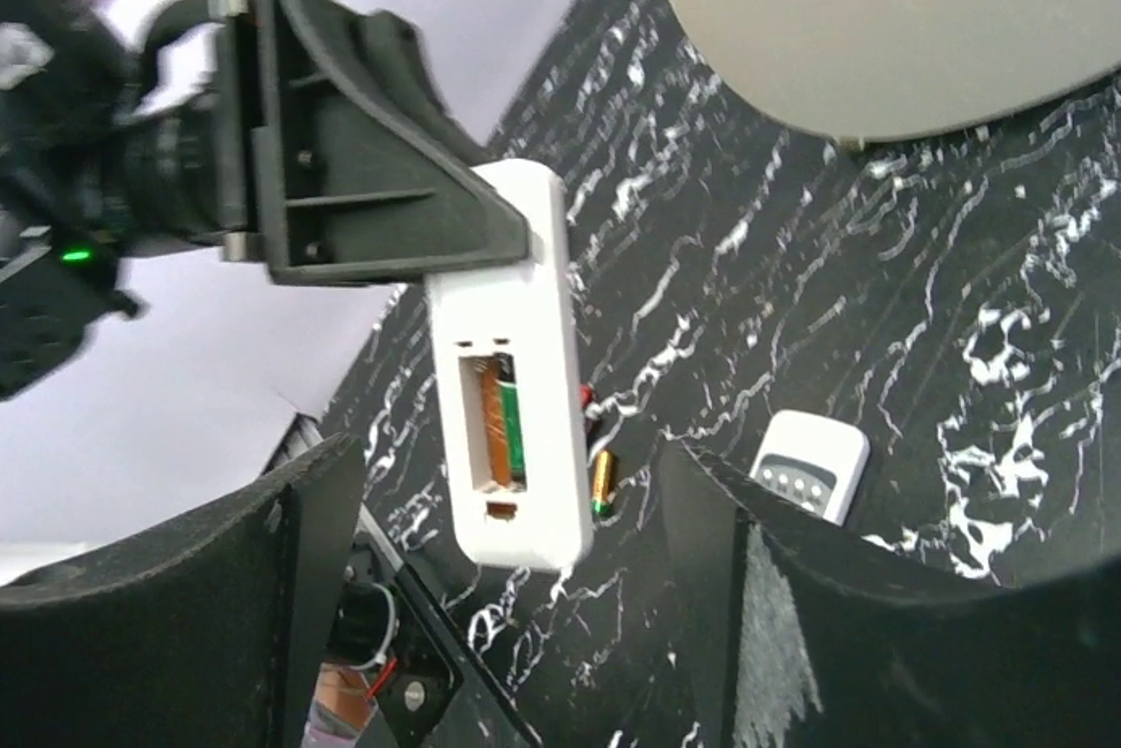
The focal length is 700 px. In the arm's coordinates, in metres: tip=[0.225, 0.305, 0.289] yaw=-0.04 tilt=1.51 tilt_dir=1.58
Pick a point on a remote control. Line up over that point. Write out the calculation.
Remote control: pixel (812, 449)
Spot straight below the gripper: (920, 659)
Error right in the picture ≈ -0.016 m
Error up in the picture ≈ 0.105 m
Picture right, in the arm's axes = (cos(yaw), sin(yaw)) = (cos(-0.04), sin(-0.04)) = (0.999, -0.040)
Picture up, in the arm's axes = (-sin(yaw), cos(yaw)) = (0.040, 0.999)
Move = error right × picture right + error up × picture up = -0.016 × (0.999, -0.040) + 0.105 × (0.040, 0.999) = (-0.012, 0.106) m
Target = tip + move = (0.225, 0.305) + (-0.012, 0.106) = (0.213, 0.411) m
Distance to move = √((-0.012)² + 0.106²) = 0.107 m
Already lined up (within 0.02 m)? 0.107 ≥ 0.02, so no
